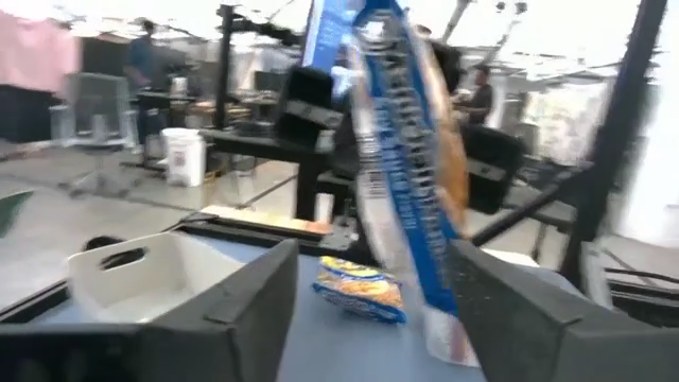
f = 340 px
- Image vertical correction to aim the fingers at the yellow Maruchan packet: Down.
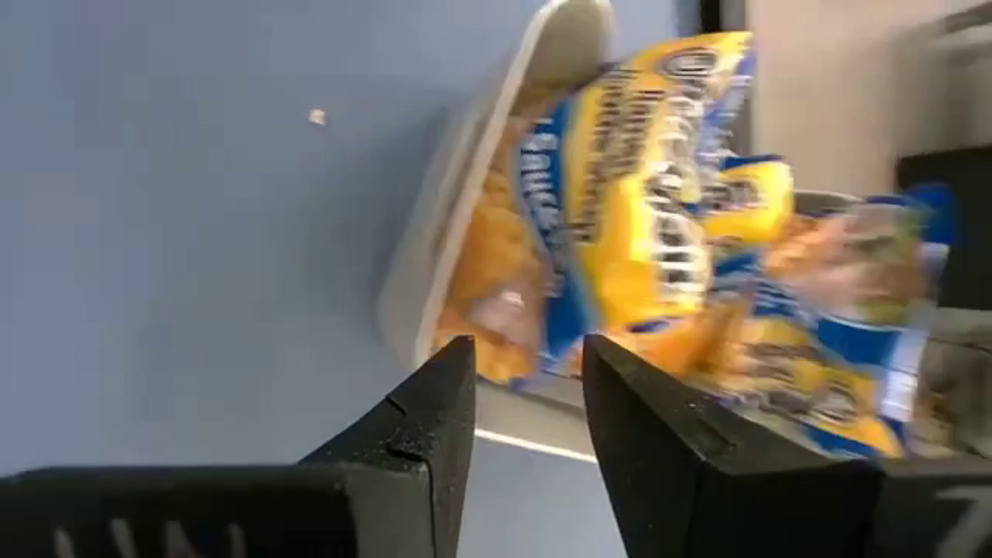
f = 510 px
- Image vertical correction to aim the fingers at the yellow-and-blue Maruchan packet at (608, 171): Up.
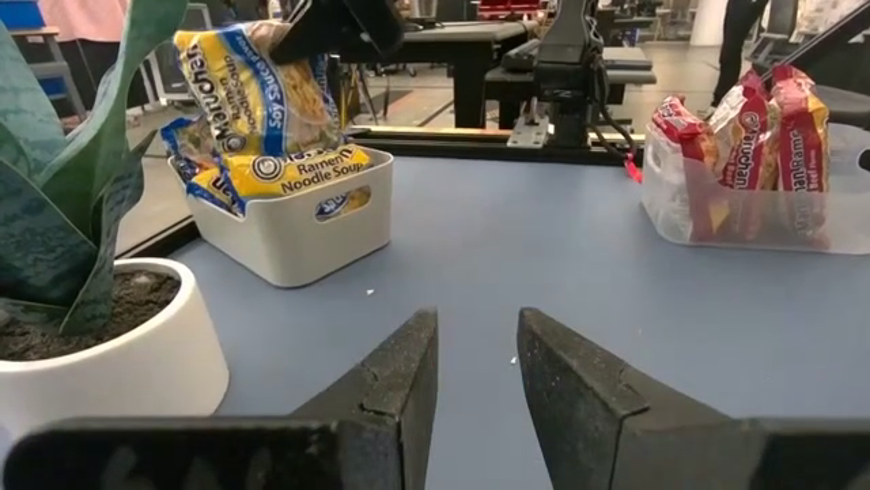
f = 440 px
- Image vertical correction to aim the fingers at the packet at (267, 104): Up.
